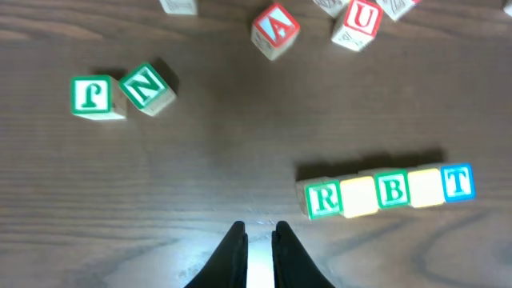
Moving the blue block at x=456, y=173 toward the red-lettered cube at x=356, y=27: is that a move to the left or to the right in this view?
left
Does the yellow block at x=360, y=203 measure over 1.3 centimeters across?
yep
To get to the red-lettered cube at x=356, y=27, what vertical direction in the photo does the yellow block at x=360, y=203 need to move in?
up
Going by the image alone, is the blue block at x=456, y=173 on the right or the left of the yellow block at x=360, y=203?
right
